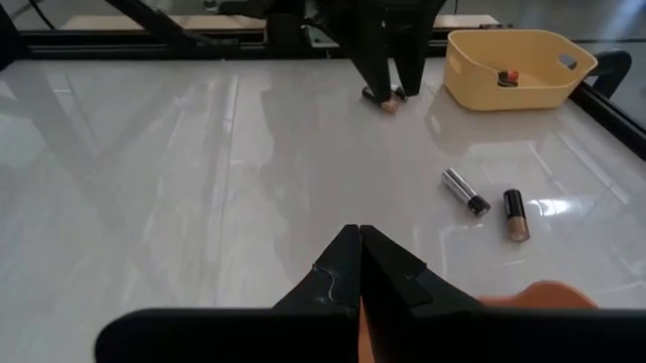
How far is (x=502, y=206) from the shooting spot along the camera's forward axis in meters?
0.294

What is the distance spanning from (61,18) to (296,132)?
0.498 metres

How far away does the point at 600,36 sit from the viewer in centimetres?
274.5

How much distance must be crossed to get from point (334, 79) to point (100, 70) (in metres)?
0.319

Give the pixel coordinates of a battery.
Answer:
(505, 77)

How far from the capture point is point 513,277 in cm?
24.5

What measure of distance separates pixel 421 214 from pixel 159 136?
277 mm

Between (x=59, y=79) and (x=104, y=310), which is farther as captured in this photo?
(x=59, y=79)

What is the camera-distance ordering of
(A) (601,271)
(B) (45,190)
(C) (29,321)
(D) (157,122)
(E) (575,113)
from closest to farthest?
(C) (29,321), (A) (601,271), (B) (45,190), (D) (157,122), (E) (575,113)

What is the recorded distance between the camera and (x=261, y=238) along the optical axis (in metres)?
0.262

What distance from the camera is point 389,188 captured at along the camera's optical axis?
1.000 feet

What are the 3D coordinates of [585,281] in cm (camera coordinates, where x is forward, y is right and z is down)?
(24.4, 19.6, 7.4)

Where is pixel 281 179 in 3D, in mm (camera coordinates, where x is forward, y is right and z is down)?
(307, -42, -3)

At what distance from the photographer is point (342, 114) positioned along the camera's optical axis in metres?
0.386

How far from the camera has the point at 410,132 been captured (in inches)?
14.43

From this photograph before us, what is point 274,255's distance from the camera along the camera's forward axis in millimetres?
252

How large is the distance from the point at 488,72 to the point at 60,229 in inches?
17.06

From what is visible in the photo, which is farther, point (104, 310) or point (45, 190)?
point (45, 190)
